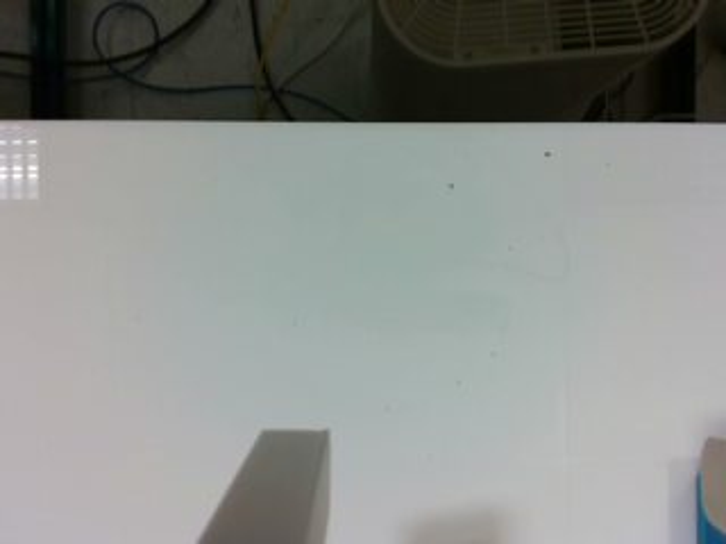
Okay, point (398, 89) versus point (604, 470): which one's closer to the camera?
point (604, 470)

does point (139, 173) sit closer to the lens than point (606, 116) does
yes

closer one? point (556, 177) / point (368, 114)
point (556, 177)

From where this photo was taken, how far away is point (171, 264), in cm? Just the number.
32.9

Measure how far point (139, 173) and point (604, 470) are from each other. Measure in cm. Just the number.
26.0

